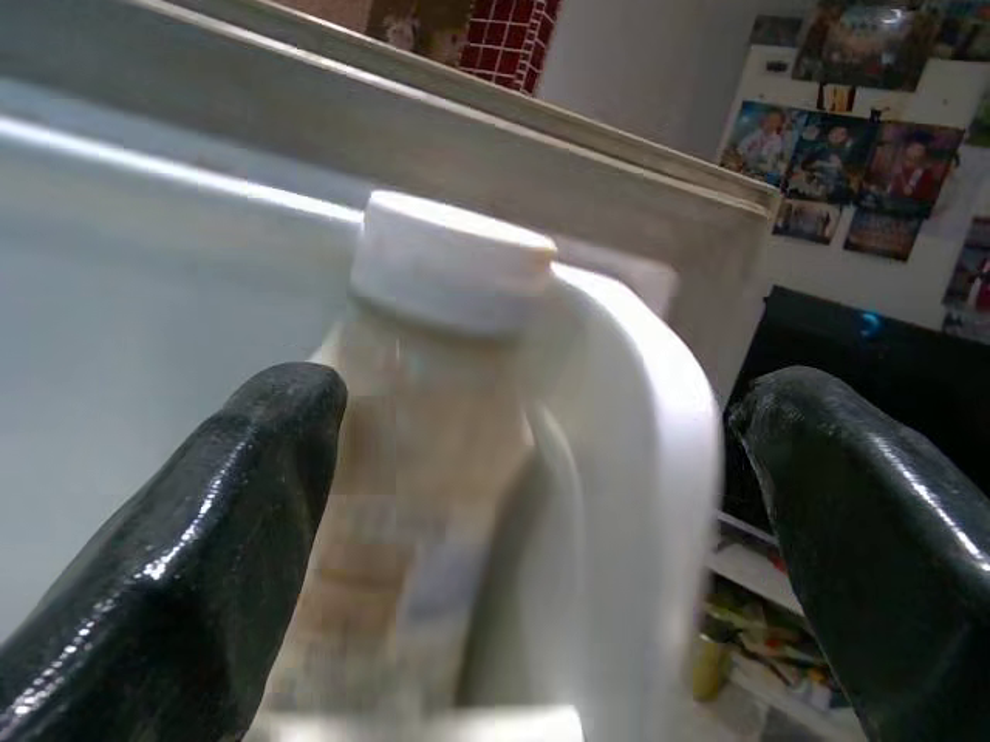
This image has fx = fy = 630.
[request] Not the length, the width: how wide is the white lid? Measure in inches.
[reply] 0.8 inches.
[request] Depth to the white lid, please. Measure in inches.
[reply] 4.2 inches.
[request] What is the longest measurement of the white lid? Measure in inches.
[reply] 1.3 inches.
